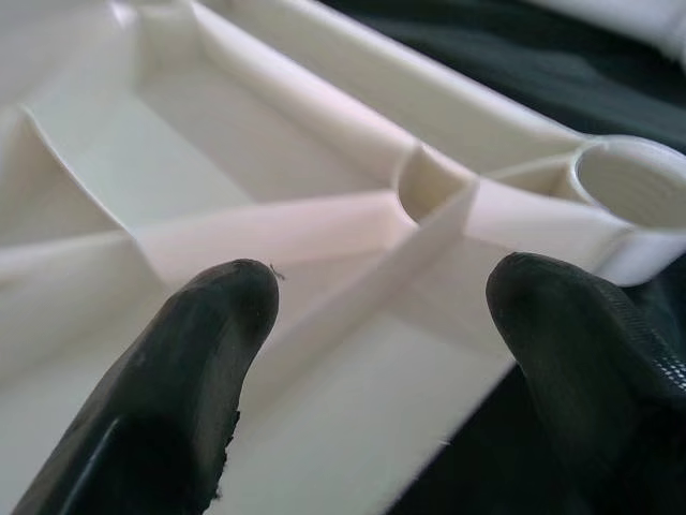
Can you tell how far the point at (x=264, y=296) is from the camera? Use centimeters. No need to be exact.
about 9 cm
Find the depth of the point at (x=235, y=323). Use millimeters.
about 73 mm
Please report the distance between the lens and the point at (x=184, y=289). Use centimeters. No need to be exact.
about 8 cm
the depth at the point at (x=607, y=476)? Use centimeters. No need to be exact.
about 6 cm
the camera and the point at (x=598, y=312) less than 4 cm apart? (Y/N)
N
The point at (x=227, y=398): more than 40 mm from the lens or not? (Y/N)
Y
